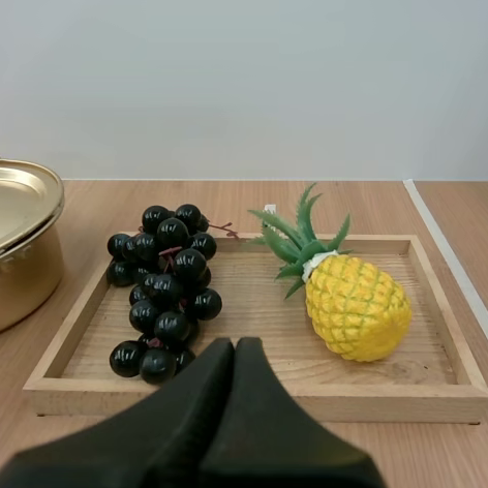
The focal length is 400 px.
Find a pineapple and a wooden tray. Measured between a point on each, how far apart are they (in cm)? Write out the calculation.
Pineapple: at (358, 309), depth ≈ 22.5 cm
Wooden tray: at (429, 382), depth ≈ 24.6 cm
Gap in the image plane ≈ 6.8 cm
Depth gap = 24.6 − 22.5 = 2.1 cm
Total distance = √(gap in the image plane² + depth gap²) = √(6.8² + 2.1²) = 7.1 cm
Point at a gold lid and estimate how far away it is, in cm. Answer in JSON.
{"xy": [4, 199], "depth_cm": 30.4}
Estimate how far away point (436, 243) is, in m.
0.381
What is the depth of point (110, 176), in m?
0.486
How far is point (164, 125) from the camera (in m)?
0.448
